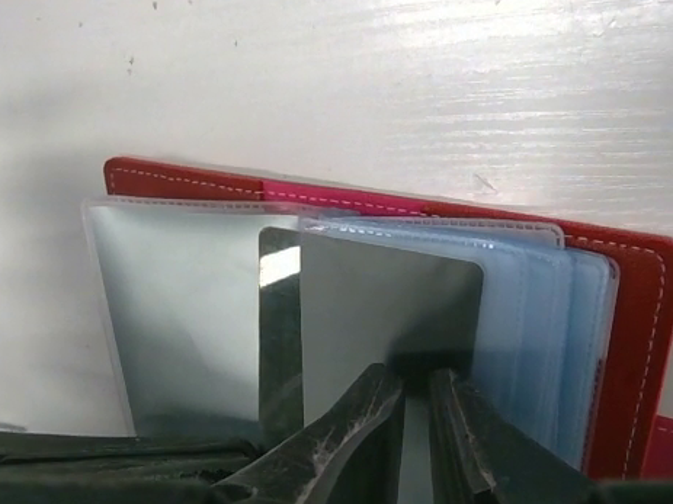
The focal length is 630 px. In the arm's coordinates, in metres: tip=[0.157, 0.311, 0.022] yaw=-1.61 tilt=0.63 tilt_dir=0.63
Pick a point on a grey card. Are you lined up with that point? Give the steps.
Grey card: pixel (387, 298)
Going straight down, the gripper lands at: (420, 376)
Error right in the picture ≈ -0.009 m
Error up in the picture ≈ 0.018 m
Picture right, in the arm's axes = (cos(yaw), sin(yaw)) = (cos(-1.61), sin(-1.61)) = (-0.039, -0.999)
Picture up, in the arm's axes = (-sin(yaw), cos(yaw)) = (0.999, -0.039)
Move = error right × picture right + error up × picture up = -0.009 × (-0.039, -0.999) + 0.018 × (0.999, -0.039) = (0.018, 0.008) m
Goal = tip + move = (0.157, 0.311) + (0.018, 0.008) = (0.175, 0.319) m
Distance to move = √(0.018² + 0.008²) = 0.01970 m
Lined up (within 0.02 m)? 0.01970 < 0.02, so yes
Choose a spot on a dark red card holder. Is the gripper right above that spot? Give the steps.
Dark red card holder: pixel (643, 445)
Going straight down, the gripper lands at: (420, 376)
Error right in the picture ≈ 0.052 m
Error up in the picture ≈ -0.009 m
Picture right, in the arm's axes = (cos(yaw), sin(yaw)) = (cos(-1.61), sin(-1.61)) = (-0.039, -0.999)
Picture up, in the arm's axes = (-sin(yaw), cos(yaw)) = (0.999, -0.039)
Move = error right × picture right + error up × picture up = 0.052 × (-0.039, -0.999) + (-0.009) × (0.999, -0.039) = (-0.011, -0.052) m
Goal = tip + move = (0.157, 0.311) + (-0.011, -0.052) = (0.146, 0.259) m
Distance to move = √((-0.011)² + (-0.052)²) = 0.053 m
Lined up (within 0.02 m)? 0.053 ≥ 0.02, so no
